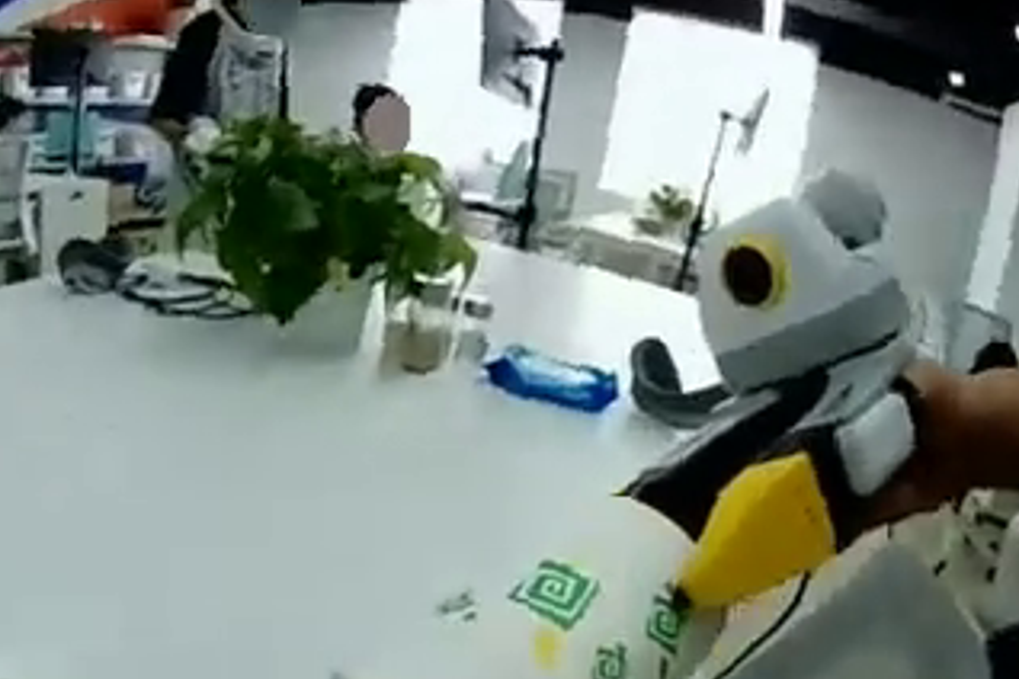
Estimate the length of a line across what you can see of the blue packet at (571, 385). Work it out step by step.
Real size: about 17.2 cm
Edges: (489, 362), (616, 398)
Apparent size = sqrt((616 - 489)^2 + (398 - 362)^2) = 132 px
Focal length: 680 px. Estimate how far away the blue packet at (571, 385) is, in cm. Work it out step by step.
Depth = focal length * real size / apparent size = 680 * 17.2 / 132 = 88.6 cm
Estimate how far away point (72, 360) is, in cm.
76.0
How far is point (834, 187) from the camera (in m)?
0.213
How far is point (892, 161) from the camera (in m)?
4.269
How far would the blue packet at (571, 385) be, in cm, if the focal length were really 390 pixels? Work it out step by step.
Depth = focal length * real size / apparent size = 390 * 17.2 / 132 = 50.8 cm
